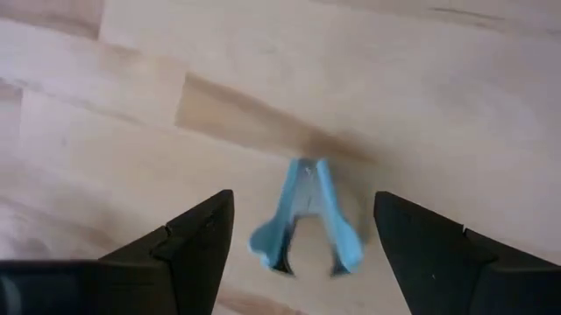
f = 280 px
Point (86,198) lies at roughly 18.9 cm from the camera.
Along the camera's viewing axis, point (193,115) is 16.5 cm out.
Judging by eye, point (24,207) is 20.5 cm from the camera.
